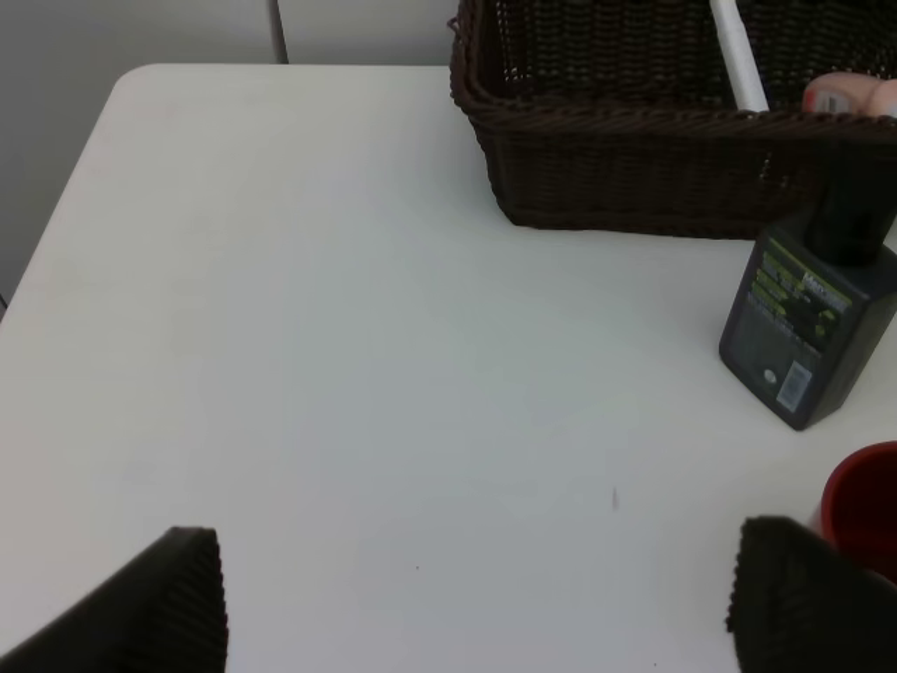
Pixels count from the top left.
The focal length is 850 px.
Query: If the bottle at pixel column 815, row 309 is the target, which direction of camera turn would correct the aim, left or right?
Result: Right.
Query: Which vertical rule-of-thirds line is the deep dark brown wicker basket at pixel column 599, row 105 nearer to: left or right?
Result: Right.
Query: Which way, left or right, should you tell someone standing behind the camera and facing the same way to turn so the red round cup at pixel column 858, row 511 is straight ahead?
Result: Right.
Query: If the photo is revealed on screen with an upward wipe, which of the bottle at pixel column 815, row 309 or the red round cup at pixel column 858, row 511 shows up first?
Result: The red round cup.
